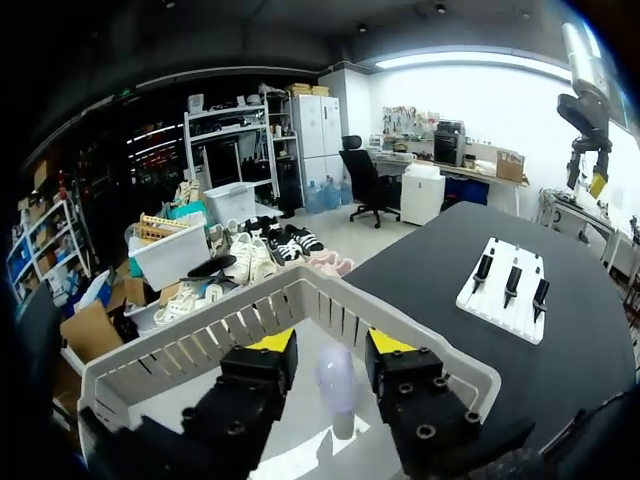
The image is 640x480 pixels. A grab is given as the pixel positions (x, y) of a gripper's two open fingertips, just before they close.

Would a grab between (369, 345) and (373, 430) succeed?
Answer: No

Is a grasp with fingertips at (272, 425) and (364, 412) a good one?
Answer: No

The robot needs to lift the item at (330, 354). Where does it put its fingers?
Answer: [[308, 385], [366, 384]]

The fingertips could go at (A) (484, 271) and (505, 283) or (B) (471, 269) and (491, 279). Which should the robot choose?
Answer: B

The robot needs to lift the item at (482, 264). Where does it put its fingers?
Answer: [[470, 270], [491, 280]]

